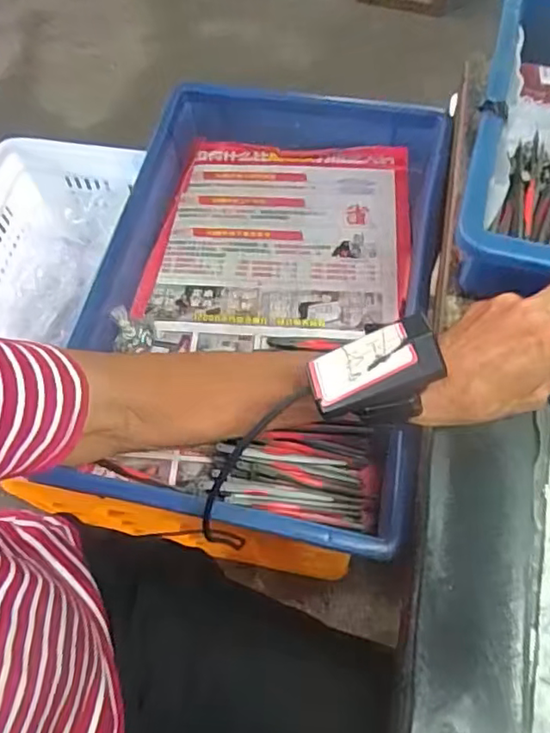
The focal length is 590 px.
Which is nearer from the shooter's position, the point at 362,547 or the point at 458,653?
the point at 458,653

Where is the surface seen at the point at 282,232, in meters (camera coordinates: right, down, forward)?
(0.008, -0.136, 0.594)

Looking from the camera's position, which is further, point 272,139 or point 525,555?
point 272,139

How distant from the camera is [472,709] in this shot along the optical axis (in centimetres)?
31.6

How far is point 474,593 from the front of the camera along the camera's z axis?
0.338 m

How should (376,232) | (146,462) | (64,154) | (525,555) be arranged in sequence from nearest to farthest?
1. (525,555)
2. (146,462)
3. (376,232)
4. (64,154)

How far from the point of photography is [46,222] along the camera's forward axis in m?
0.712

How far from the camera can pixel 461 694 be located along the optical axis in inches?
12.55

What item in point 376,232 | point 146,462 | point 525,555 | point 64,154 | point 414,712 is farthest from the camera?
point 64,154

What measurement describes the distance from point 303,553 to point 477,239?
634mm

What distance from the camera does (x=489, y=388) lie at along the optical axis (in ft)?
1.092

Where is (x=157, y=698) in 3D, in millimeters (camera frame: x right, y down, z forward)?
(-79, 221, 401)

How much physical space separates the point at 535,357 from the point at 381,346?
0.292 feet

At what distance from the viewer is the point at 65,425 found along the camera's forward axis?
12.31 inches

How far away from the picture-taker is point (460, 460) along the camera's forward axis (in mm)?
369

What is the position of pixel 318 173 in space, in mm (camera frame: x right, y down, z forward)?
(46, -209, 630)

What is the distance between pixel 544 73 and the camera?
1.697 ft

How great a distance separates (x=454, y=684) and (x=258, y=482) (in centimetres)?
19.1

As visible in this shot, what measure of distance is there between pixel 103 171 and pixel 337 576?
2.186 ft

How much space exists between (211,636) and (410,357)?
23.9cm

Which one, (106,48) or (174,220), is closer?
(174,220)

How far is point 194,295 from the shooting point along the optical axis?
564 mm

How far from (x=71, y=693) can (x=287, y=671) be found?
0.440 feet
